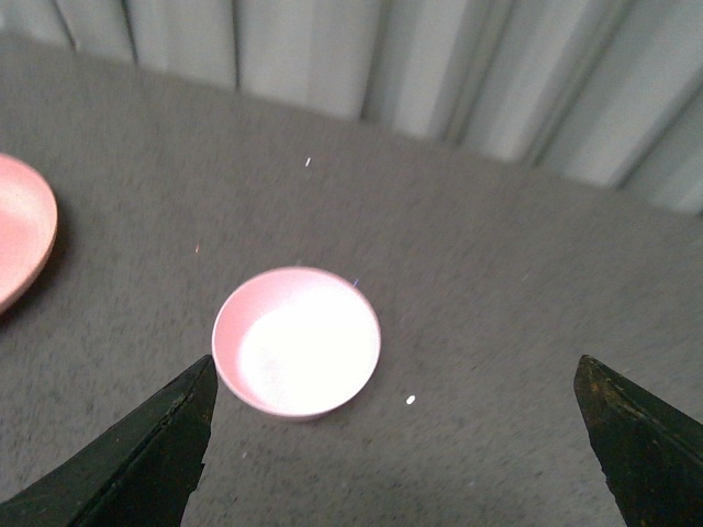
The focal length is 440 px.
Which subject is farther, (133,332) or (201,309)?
(201,309)

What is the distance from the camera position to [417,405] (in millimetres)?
350

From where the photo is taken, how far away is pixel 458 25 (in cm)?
49.2

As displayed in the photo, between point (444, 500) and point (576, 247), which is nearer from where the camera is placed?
point (444, 500)

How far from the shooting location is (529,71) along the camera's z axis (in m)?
0.528

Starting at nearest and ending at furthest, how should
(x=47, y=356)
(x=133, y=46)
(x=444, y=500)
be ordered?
(x=444, y=500) → (x=47, y=356) → (x=133, y=46)

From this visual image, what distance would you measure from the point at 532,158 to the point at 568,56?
0.507ft

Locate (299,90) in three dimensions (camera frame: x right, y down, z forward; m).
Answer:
(-0.071, -0.241, 0.588)

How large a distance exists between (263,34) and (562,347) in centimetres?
49.9

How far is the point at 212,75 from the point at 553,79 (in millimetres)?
439

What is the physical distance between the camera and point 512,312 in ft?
1.392

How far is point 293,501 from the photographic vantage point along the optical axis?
29.6 centimetres

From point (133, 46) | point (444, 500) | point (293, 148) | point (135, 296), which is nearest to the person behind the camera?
point (444, 500)

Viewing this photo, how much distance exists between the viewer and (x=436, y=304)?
417 millimetres

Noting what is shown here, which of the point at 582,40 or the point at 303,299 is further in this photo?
the point at 582,40

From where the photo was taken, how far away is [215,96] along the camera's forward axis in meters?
0.591

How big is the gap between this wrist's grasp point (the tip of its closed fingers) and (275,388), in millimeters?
257

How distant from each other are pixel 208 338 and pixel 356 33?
39.4cm

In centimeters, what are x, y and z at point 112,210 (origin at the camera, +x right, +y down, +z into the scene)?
(-23.9, -5.9, 43.4)

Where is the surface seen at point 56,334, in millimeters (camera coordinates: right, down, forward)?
(-233, 52, 341)

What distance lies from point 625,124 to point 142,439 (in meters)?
0.639

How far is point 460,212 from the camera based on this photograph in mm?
510

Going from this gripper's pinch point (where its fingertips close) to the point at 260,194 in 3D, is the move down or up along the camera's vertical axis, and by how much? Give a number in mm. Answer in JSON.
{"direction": "up", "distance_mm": 104}

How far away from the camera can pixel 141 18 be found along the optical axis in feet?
1.822

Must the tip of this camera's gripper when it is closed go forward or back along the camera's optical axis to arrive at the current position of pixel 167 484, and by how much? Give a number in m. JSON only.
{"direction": "back", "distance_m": 0.021}

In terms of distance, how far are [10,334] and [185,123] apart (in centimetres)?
31.6

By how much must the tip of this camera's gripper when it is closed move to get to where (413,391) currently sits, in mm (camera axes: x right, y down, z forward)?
(42, 78, 257)
